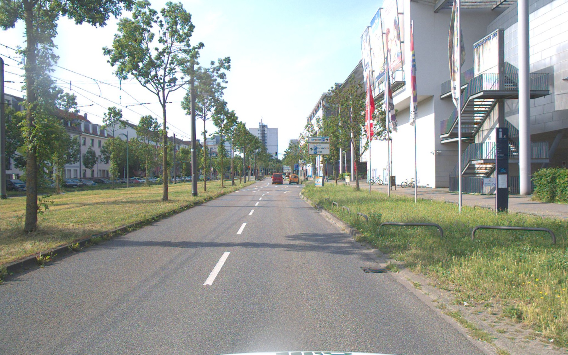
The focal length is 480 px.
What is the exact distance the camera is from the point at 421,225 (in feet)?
36.0

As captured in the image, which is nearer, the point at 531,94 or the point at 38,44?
the point at 38,44

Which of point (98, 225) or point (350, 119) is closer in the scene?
point (98, 225)

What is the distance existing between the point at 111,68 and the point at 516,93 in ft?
79.3

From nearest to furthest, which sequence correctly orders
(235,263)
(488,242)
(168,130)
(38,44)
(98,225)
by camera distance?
(235,263) < (488,242) < (38,44) < (98,225) < (168,130)

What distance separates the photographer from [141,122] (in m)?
61.4

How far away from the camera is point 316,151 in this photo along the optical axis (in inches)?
1738

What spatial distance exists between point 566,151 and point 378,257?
144 feet

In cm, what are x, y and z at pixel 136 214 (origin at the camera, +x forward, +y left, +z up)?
(1609, 513, -129)

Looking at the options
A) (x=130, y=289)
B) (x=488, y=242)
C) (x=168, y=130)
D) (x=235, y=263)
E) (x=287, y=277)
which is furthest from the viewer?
(x=168, y=130)

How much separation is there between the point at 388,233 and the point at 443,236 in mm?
1288

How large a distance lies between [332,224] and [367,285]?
345 inches

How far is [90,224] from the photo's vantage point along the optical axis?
44.3ft

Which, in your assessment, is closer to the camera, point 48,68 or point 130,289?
point 130,289

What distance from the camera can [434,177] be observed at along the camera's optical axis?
45.2m

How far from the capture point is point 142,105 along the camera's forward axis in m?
29.7

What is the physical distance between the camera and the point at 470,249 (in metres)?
8.81

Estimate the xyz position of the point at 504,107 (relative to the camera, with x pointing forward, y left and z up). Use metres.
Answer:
(32.39, -14.64, 4.31)

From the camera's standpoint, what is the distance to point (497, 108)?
32.5 meters

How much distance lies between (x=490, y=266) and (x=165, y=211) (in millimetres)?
13195

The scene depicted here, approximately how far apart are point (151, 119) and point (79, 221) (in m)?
50.0

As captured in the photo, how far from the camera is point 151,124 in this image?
62.9 meters

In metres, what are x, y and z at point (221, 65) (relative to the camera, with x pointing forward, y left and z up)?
(24.50, 3.46, 5.34)
